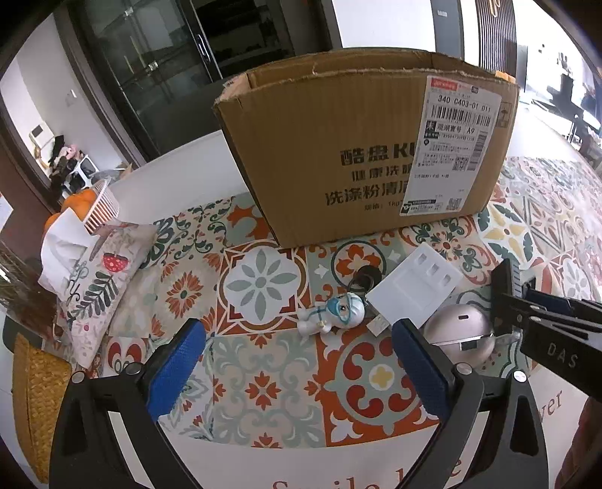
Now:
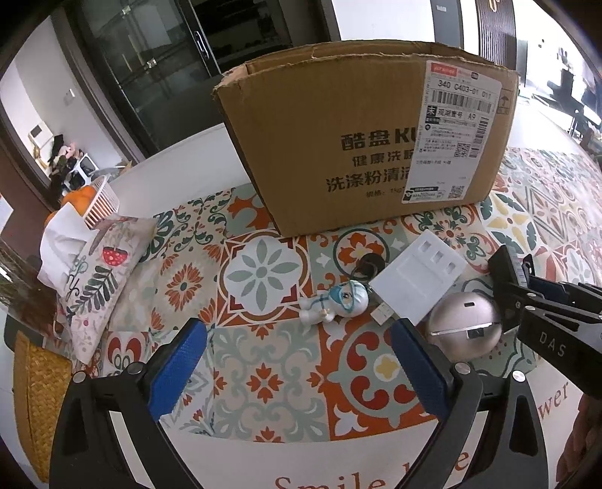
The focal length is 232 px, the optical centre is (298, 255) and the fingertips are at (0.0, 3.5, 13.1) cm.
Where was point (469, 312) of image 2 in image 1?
[463, 324]
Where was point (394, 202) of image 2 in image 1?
[392, 215]
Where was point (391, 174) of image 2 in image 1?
[390, 188]
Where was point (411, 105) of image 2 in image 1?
[410, 121]
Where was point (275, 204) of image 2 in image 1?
[274, 216]
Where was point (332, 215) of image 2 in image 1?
[331, 227]
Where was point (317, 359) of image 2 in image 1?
[314, 368]
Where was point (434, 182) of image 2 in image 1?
[432, 196]
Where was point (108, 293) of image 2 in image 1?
[109, 299]
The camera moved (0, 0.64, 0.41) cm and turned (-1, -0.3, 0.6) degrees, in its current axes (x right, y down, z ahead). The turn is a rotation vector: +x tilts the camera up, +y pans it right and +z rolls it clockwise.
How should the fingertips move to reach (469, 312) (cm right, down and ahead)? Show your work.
Match in image 1: (463, 324)
Lens distortion: too large to triangulate
Estimated depth: about 12.3 cm
Right of the camera: about 11.7 cm
Down from the camera: about 3.8 cm
Offset = (right, down, depth) - fingertips = (11.7, 3.8, 12.3) - (0.0, 3.5, 13.1) = (11.7, 0.3, -0.8) cm
Between the fingers? no
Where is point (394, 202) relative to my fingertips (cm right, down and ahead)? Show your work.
Match in image 1: (392, 215)
Lens distortion: small
Corrected for the turn = (392, 215) rotated by (1, 0.3, -0.6) degrees = (393, 210)
Parallax in y = 210 - 202 = 8 px, too small to triangulate
Estimated depth: about 18.9 cm
Right of the camera: about 8.5 cm
Down from the camera: about -4.7 cm
Offset = (right, down, depth) - fingertips = (8.5, -4.7, 18.9) - (0.0, 3.5, 13.1) = (8.5, -8.2, 5.8) cm
Between the fingers? no
